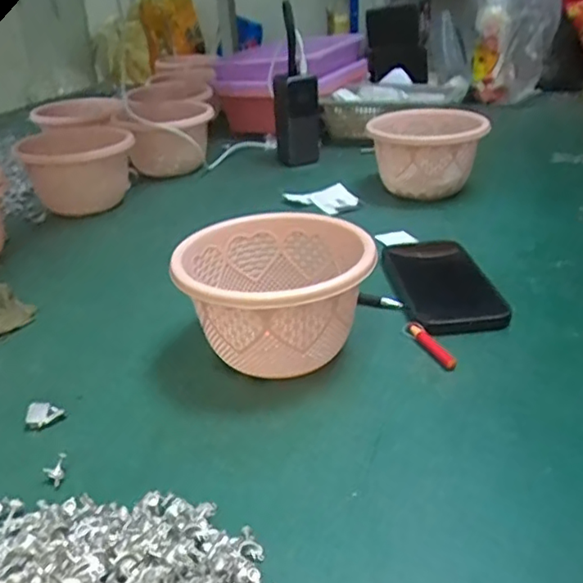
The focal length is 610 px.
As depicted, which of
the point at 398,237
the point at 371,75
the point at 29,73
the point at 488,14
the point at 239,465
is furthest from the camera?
the point at 29,73

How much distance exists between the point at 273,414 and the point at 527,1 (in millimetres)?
714

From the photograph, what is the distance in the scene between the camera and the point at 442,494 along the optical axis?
0.348 metres

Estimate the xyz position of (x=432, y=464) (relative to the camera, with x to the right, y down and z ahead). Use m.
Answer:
(0.086, 0.105, 0.369)

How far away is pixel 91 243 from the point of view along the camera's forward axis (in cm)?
69.7

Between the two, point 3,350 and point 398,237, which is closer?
point 3,350

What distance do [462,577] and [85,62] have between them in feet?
7.788

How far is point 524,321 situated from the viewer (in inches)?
19.38

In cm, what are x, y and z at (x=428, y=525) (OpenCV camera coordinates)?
(7.4, 12.7, 32.9)

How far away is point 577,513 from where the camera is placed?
0.335 metres

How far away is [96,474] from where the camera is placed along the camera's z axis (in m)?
0.370

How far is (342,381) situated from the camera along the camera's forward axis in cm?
44.0

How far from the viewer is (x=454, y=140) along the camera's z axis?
66.3 centimetres

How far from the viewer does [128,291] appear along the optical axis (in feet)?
1.896

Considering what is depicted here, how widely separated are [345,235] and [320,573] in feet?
0.837

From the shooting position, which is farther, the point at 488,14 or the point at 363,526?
the point at 488,14

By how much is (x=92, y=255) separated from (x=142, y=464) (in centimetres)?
35.3

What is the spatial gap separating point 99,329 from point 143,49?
1.841 meters

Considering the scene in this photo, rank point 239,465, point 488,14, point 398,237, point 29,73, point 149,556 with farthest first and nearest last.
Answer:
point 29,73, point 488,14, point 398,237, point 239,465, point 149,556

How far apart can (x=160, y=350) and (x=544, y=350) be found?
0.300 metres

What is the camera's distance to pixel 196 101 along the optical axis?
0.868m

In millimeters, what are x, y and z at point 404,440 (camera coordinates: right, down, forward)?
(72, 95, 384)

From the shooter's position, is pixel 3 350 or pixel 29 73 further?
pixel 29 73
